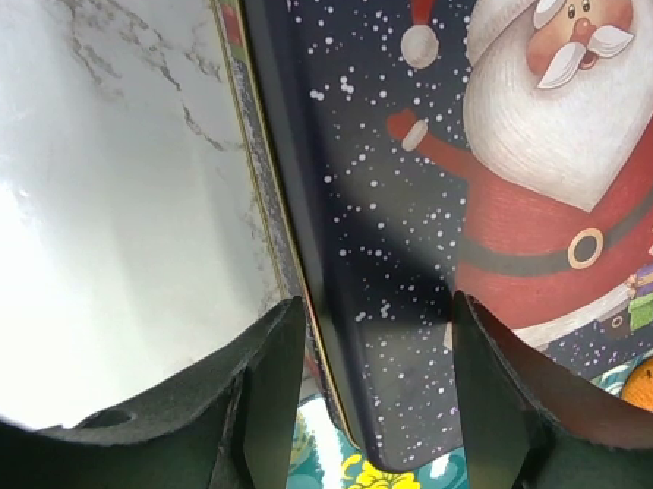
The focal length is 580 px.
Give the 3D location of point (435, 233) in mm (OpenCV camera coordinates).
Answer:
(27, -3, 139)

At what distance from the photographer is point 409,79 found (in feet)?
0.402

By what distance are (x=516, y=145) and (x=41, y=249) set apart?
0.137 meters

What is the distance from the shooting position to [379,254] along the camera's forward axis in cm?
13.6

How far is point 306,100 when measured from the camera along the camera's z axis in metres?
0.118

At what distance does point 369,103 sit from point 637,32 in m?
0.075

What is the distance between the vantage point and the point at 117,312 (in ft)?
0.630

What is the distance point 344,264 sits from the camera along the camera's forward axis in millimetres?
134

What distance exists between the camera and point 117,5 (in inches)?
6.08

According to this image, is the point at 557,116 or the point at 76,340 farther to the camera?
the point at 76,340

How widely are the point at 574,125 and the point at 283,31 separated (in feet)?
0.258

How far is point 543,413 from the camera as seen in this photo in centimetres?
7.3

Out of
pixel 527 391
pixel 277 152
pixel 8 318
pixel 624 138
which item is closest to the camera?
pixel 527 391

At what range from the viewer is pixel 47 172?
0.166 metres

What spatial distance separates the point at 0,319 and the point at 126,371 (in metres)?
0.042

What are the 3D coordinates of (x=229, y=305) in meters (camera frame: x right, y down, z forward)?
(-0.034, 0.021, 0.206)

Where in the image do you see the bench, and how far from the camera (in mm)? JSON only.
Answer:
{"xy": [51, 177], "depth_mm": 167}
